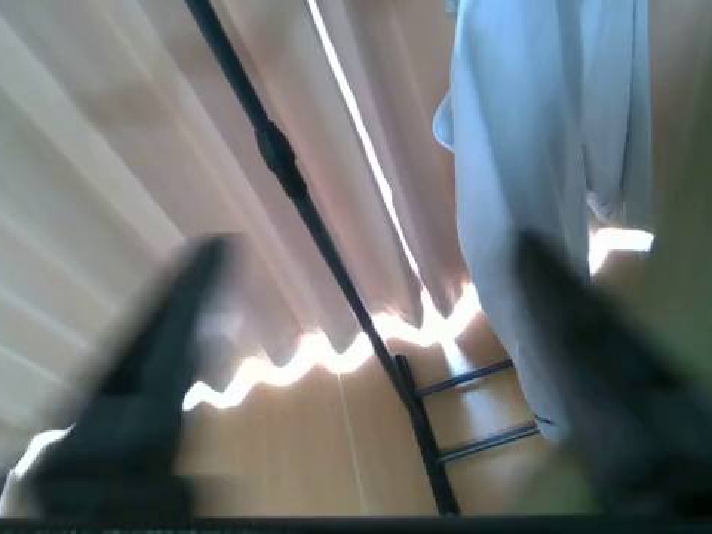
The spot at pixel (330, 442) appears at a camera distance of 115.7 centimeters.
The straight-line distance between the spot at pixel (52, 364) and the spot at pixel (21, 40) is 82.5 centimeters.
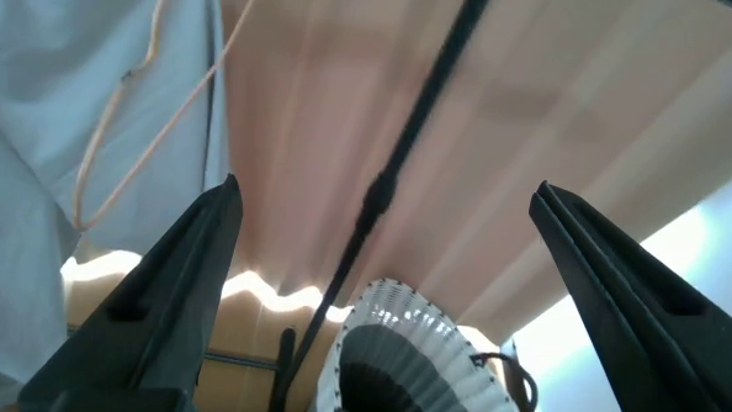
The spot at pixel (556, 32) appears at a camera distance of 62.7 centimeters.
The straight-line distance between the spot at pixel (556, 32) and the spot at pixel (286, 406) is 97.5 centimeters.
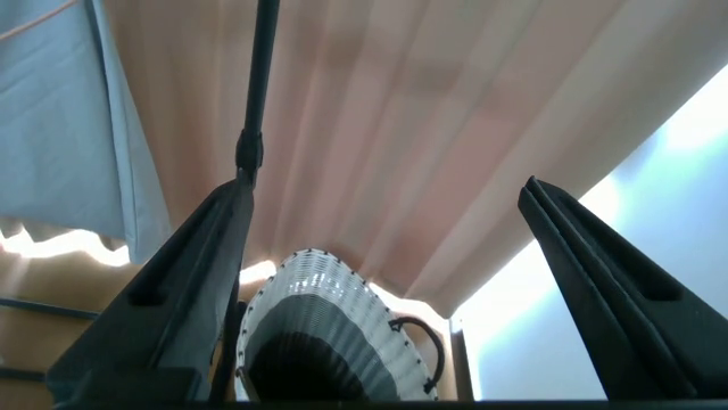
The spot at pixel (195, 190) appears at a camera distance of 91.4 centimeters.
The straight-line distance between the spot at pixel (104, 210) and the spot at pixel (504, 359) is 99.5 centimeters.
